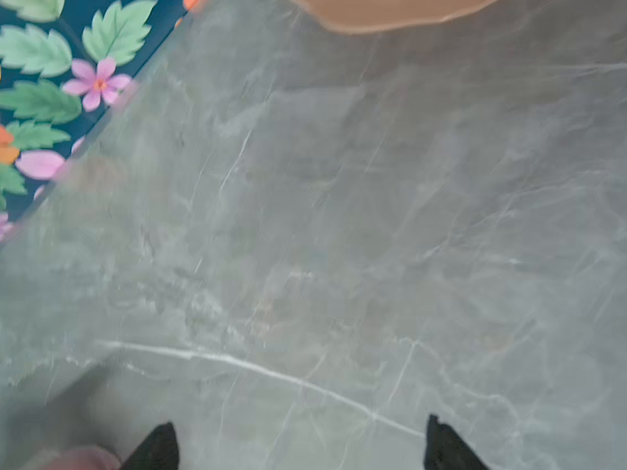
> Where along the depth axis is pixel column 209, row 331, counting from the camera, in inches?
11.4 inches from the camera.
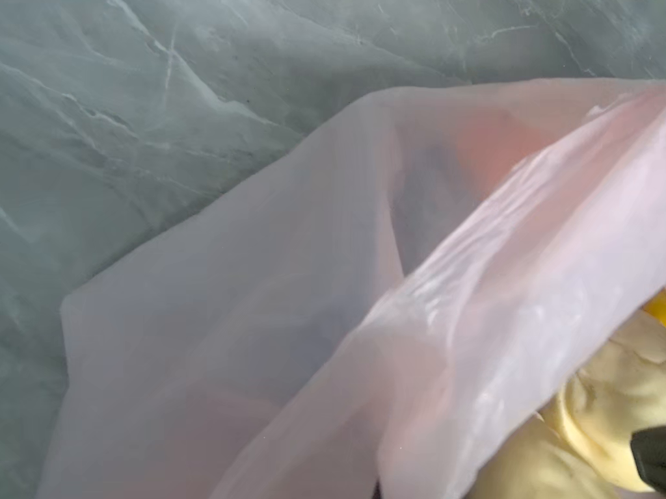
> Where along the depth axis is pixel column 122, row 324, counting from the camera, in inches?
6.3 inches from the camera.
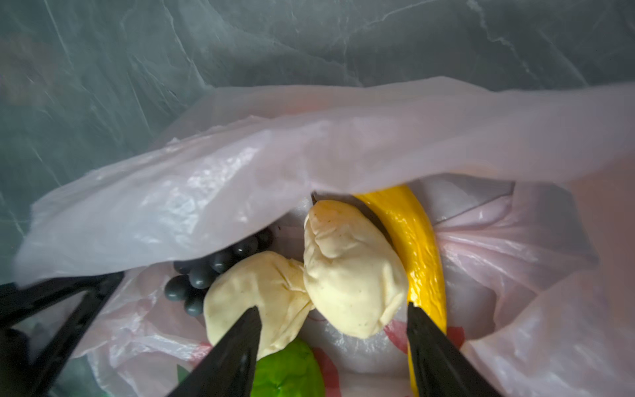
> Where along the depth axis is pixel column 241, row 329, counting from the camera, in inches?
3.1 inches from the camera.
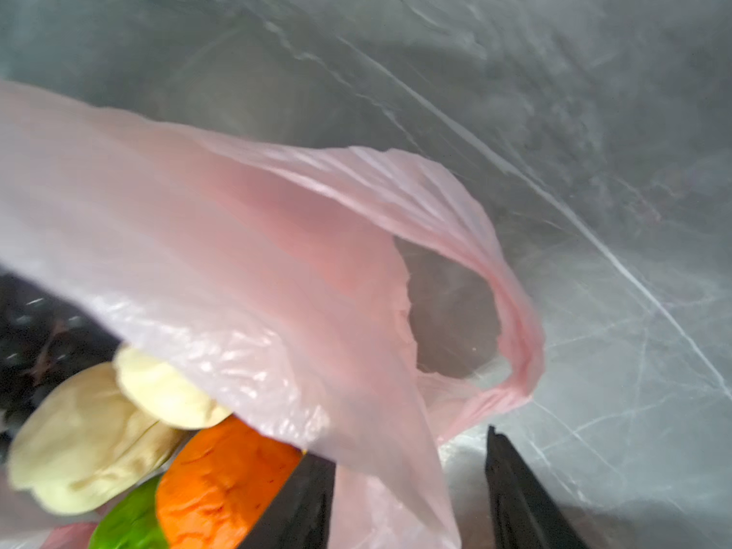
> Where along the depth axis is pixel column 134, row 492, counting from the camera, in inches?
8.3 inches from the camera.
